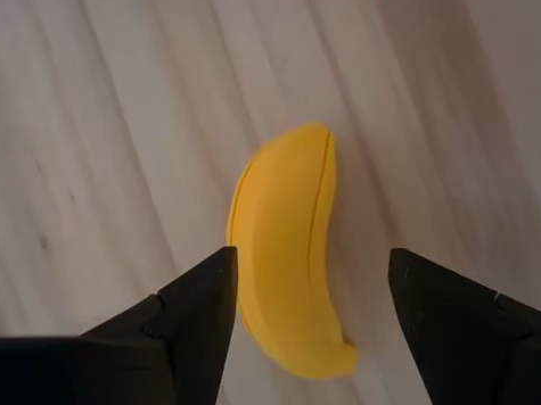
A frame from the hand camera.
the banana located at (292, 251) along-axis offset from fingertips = 16 mm
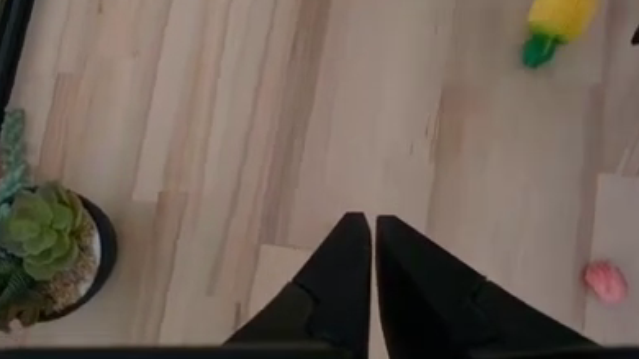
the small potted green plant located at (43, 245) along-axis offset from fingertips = 238 mm
